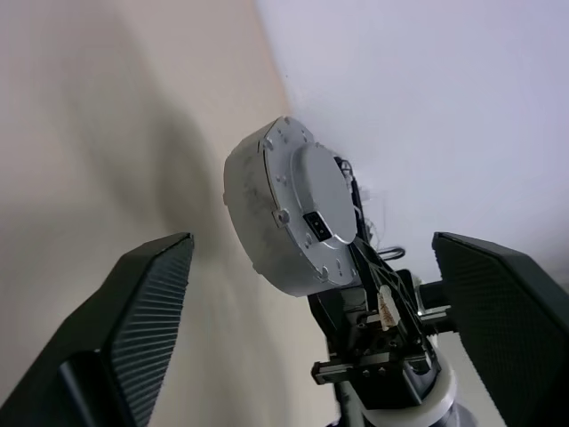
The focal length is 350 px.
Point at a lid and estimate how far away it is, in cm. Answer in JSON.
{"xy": [327, 191], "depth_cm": 15.8}
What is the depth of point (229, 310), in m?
0.244
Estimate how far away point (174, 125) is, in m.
0.219
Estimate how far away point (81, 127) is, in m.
0.144
